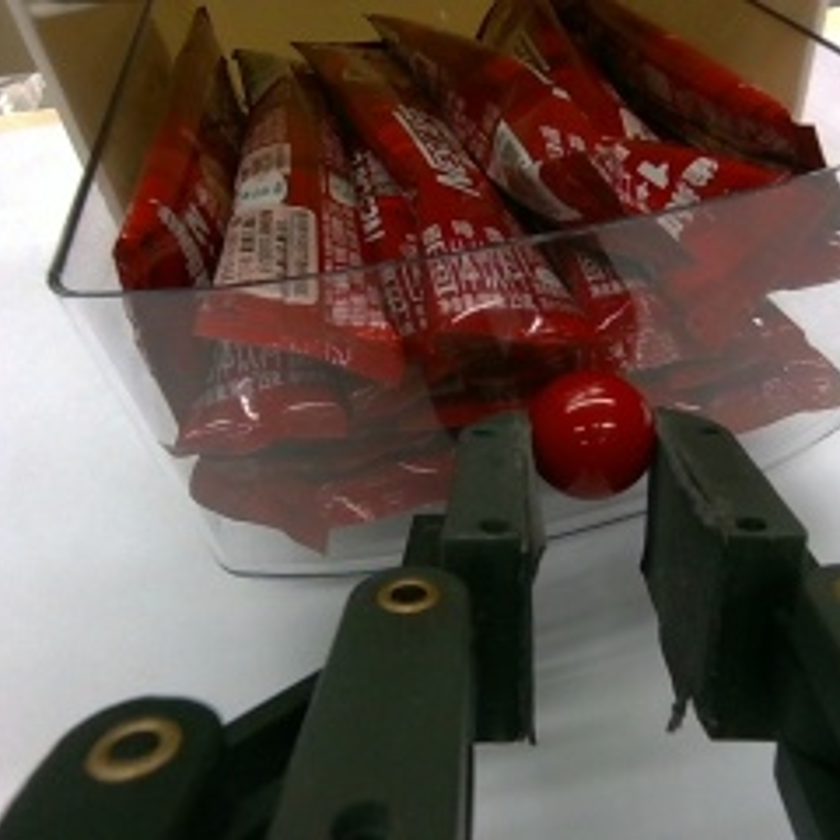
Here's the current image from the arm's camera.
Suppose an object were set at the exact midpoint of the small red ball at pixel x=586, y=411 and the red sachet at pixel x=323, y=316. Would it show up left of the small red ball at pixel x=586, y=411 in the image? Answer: yes
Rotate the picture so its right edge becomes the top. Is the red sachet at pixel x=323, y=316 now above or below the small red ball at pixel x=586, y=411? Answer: below
